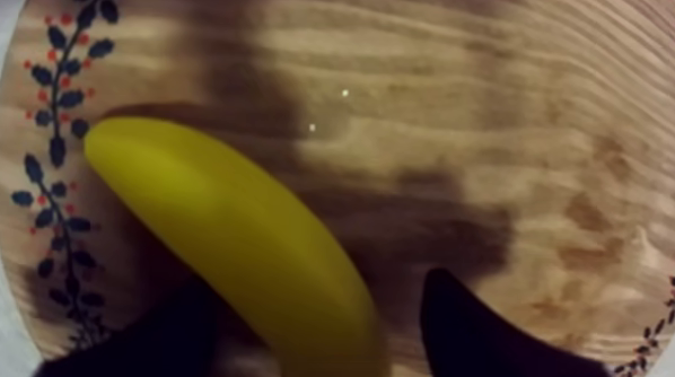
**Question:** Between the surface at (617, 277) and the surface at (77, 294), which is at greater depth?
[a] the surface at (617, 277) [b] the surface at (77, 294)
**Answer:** a

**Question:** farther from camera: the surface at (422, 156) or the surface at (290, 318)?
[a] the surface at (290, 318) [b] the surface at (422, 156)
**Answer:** b

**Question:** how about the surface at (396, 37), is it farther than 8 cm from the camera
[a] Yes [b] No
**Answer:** a

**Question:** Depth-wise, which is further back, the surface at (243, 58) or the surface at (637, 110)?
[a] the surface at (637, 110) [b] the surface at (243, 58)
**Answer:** a

